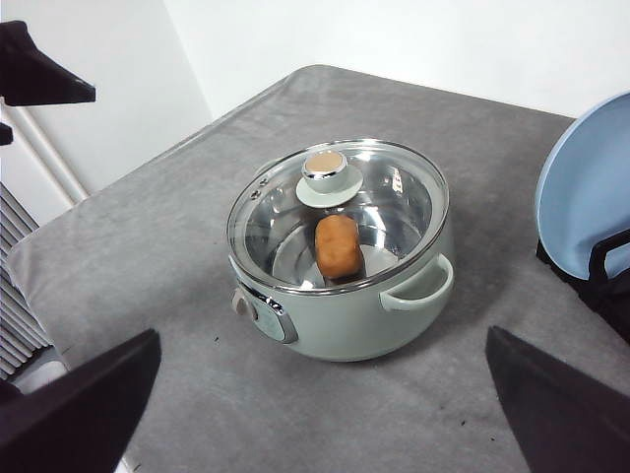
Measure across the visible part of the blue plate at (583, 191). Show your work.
Real span ≈ 17.1 cm
Edge pixels: (582, 115), (582, 279)
Span in the image = 279 − 115 = 164 px
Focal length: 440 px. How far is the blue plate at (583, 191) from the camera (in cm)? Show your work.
Distance = focal length × real span / span in the image = 440 × 17.1 / 164 = 45.9 cm
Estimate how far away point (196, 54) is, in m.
1.521
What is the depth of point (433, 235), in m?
0.419
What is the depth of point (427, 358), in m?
0.478
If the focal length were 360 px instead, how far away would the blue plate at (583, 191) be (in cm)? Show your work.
Distance = focal length × real span / span in the image = 360 × 17.1 / 164 = 37.5 cm
